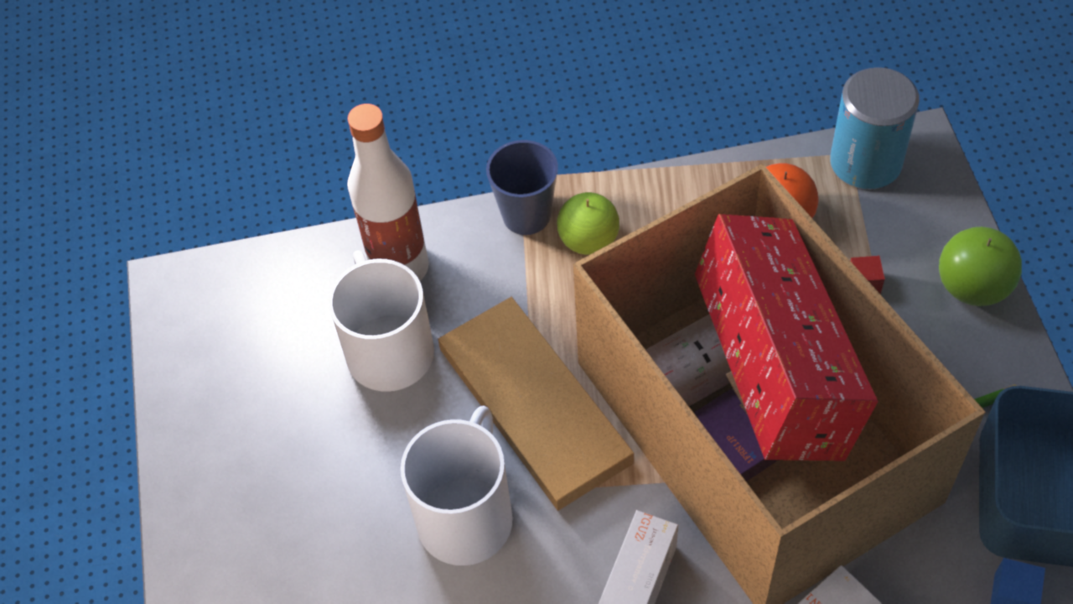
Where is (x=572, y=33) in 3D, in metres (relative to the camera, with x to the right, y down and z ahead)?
(0.066, -0.490, 2.634)

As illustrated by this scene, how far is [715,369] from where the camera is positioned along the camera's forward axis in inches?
51.76

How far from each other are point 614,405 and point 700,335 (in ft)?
0.340

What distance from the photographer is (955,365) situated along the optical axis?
1.368 meters

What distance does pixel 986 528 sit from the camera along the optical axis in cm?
125.3

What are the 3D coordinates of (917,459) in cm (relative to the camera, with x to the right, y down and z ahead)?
(30.2, 12.5, 114.5)

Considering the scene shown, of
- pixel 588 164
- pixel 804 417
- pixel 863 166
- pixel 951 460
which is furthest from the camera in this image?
pixel 588 164

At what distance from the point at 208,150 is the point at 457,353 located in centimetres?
129.3

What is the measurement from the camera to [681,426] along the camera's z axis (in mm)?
1191

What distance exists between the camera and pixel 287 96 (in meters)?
2.586

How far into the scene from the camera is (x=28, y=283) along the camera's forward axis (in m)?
2.392

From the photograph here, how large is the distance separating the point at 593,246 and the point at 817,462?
0.995ft

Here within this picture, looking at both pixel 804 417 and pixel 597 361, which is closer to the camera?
pixel 804 417

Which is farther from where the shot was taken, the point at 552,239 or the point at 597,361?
the point at 552,239

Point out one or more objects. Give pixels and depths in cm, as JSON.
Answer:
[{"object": "can", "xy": [873, 127], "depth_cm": 139.9}]

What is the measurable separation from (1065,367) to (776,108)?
0.659m

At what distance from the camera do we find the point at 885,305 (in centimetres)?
120.8

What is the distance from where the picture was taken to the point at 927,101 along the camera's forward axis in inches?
98.65
